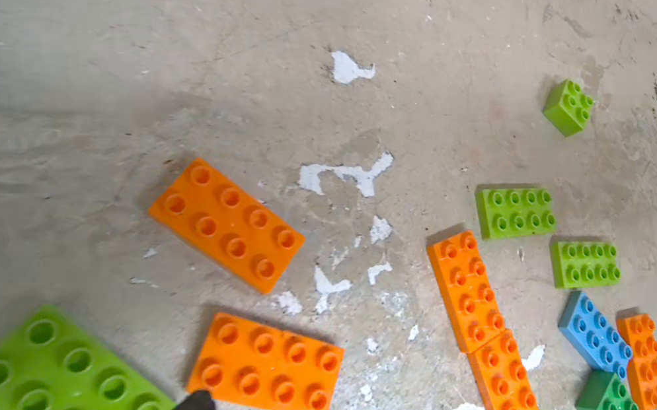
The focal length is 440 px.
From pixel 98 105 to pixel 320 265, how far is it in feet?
0.41

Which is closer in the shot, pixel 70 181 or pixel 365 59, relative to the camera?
pixel 70 181

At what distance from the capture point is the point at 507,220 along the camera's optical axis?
28.5 centimetres

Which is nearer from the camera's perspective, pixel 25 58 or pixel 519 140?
pixel 25 58

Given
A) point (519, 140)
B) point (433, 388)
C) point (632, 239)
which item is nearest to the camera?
point (433, 388)

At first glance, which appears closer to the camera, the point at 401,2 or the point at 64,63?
the point at 64,63

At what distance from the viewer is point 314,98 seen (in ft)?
0.89

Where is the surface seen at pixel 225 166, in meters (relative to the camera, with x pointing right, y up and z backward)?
(-0.049, 0.020, -0.246)

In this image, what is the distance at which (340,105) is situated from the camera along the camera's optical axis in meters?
0.27

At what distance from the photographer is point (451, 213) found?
11.26 inches

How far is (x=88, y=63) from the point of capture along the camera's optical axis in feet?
0.77

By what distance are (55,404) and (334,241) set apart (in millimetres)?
125

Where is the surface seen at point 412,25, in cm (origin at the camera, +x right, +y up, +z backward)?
(6.1, 12.2, -30.8)

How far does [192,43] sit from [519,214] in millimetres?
222

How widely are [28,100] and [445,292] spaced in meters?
0.22

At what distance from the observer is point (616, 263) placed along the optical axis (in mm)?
333

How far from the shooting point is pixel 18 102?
224mm

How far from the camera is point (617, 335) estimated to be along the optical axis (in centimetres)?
30.0

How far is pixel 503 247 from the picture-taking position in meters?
0.30

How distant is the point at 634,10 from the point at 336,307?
468mm

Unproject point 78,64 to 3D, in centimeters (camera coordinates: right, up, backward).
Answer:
(-10.9, 6.2, -23.4)

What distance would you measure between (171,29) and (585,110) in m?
0.29

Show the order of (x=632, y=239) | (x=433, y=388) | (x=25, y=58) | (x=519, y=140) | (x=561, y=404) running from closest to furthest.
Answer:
(x=25, y=58)
(x=433, y=388)
(x=561, y=404)
(x=519, y=140)
(x=632, y=239)
